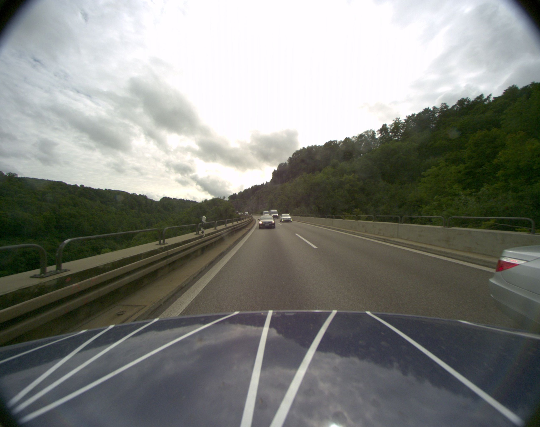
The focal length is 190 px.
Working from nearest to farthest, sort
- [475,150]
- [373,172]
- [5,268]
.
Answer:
[5,268] < [475,150] < [373,172]

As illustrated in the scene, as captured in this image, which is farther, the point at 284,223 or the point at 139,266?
the point at 284,223

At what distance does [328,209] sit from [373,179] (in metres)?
24.0

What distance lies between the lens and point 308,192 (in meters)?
63.8

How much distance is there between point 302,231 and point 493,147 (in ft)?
75.6

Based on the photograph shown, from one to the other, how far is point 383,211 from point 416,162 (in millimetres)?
39136

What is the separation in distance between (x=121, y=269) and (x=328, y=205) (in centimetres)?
6370

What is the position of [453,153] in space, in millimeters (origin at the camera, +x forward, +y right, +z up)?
(60273, 57992, 19652)

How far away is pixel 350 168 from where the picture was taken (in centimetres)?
7109

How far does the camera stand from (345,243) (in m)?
9.89

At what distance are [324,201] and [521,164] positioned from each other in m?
45.1

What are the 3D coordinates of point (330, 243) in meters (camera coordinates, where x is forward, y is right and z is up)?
(9.81, 3.10, -1.45)

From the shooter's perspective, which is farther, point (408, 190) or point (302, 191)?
point (302, 191)

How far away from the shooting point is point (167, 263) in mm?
4507

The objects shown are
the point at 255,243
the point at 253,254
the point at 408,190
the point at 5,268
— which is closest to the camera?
the point at 5,268

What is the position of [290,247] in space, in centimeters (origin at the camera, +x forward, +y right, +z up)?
(928, 94, -154)

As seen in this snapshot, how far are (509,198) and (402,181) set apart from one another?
5631cm

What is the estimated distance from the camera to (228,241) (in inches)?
428

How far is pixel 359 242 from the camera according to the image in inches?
394

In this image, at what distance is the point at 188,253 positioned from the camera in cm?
576

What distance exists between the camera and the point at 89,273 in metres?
2.89

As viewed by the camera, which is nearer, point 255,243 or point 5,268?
point 5,268

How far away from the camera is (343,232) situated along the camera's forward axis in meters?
14.4
